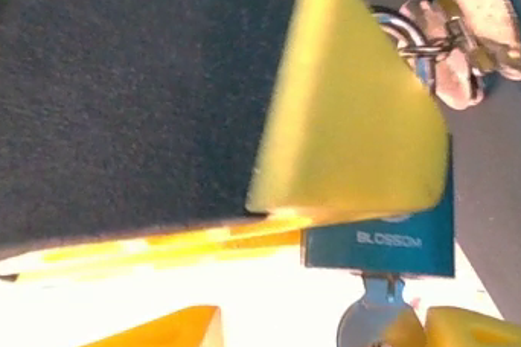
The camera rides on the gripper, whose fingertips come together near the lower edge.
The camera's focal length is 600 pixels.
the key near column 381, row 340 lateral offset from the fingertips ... Right by 0.009 m
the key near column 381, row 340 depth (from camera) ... 0.088 m
